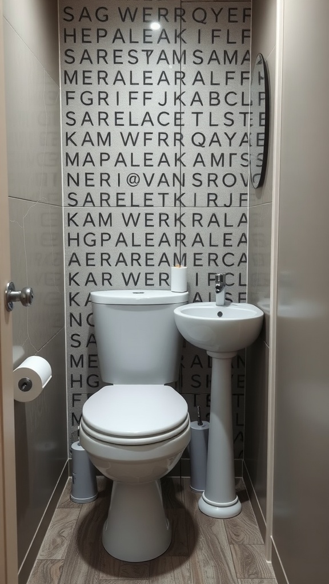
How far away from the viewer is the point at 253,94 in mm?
2186

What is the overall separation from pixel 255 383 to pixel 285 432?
0.54 m

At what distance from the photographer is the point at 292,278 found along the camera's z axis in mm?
1553

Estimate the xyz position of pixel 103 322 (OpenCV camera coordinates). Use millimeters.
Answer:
(-257, 128, 2203)

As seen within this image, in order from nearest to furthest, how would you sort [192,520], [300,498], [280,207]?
1. [300,498]
2. [280,207]
3. [192,520]

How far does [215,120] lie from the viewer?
7.54 feet

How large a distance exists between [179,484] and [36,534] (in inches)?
29.9

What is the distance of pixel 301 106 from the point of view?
4.76 ft

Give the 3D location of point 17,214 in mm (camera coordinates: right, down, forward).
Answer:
(-459, -243, 1639)

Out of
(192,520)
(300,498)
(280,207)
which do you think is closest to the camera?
(300,498)

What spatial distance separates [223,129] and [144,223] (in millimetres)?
541

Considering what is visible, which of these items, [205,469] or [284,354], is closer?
[284,354]

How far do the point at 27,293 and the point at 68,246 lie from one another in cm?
117

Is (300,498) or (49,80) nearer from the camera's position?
(300,498)

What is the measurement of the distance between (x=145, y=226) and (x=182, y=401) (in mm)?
820

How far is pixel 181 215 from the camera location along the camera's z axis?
2352 mm

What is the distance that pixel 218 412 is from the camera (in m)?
2.14

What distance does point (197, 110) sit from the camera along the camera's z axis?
7.53 ft

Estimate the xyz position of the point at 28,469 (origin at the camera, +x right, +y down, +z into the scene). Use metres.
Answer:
(-0.45, 0.59, 1.75)

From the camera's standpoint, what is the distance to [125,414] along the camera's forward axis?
180 cm

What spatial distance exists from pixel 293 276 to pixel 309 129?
41 cm

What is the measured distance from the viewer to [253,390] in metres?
2.21

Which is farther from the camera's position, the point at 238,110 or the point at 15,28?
the point at 238,110
